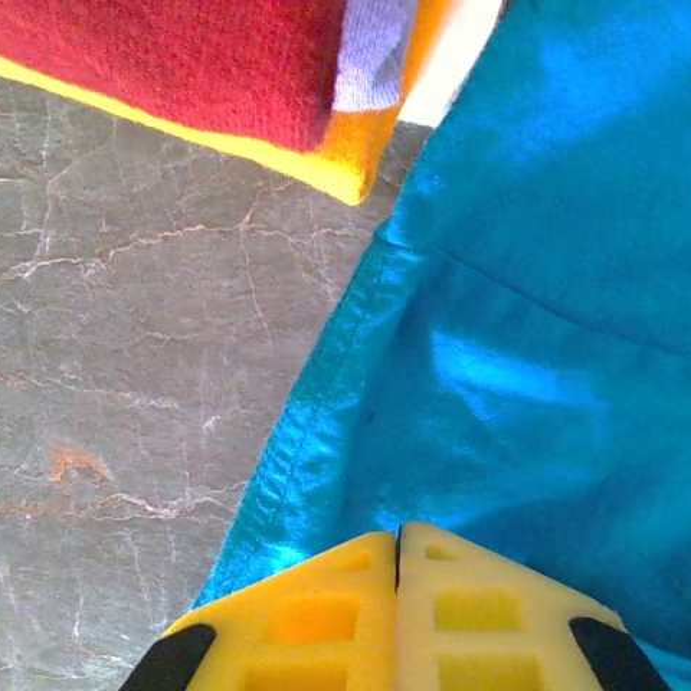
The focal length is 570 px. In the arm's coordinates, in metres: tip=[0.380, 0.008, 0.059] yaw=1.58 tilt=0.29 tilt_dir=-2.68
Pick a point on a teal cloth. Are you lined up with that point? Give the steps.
Teal cloth: at (586, 363)
Where the gripper would land: (429, 462)
Gap right in the picture ~ 0.035 m
Gap up in the picture ~ 0.024 m
Picture right, in the arm's axes = (cos(yaw), sin(yaw)) = (cos(1.58), sin(1.58)) = (-0.009, 1.000)
Picture up, in the arm's axes = (-sin(yaw), cos(yaw)) = (-1.000, -0.009)
Move = gap right * picture right + gap up * picture up = 0.035 * (-0.009, 1.000) + 0.024 * (-1.000, -0.009) = (-0.024, 0.035) m
New position = tip + move = (0.380, 0.008) + (-0.024, 0.035) = (0.356, 0.043) m
Distance to move = sqrt((-0.024)**2 + 0.035**2) = 0.042 m
Lined up (within 0.02 m)? 0.042 >= 0.02, so no
